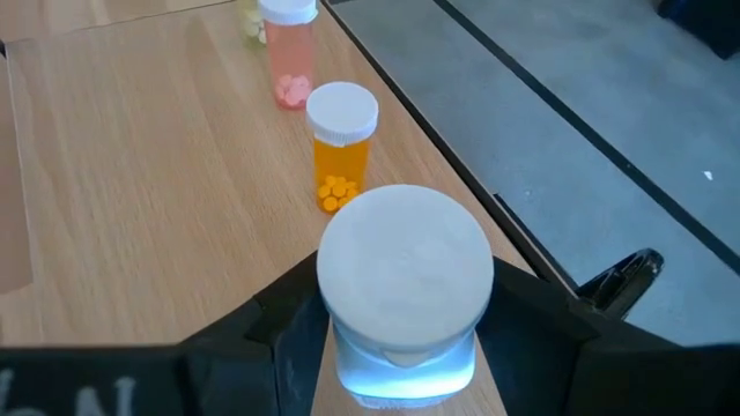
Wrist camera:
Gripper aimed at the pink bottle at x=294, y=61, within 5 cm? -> no
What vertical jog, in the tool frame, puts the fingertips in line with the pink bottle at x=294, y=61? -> 5.8 cm up
